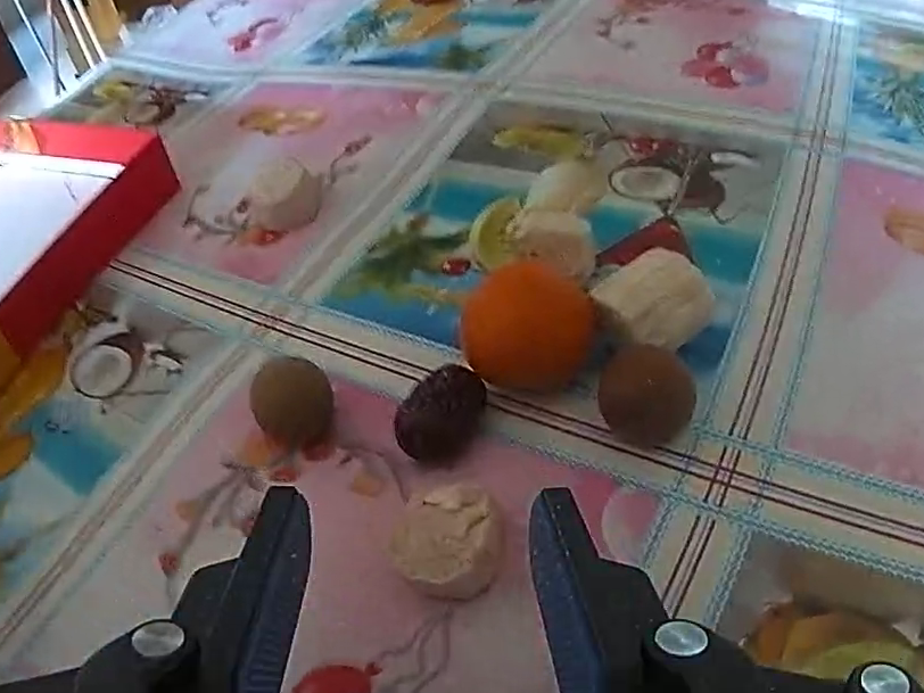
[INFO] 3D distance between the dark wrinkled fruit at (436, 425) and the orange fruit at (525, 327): 3.1 cm
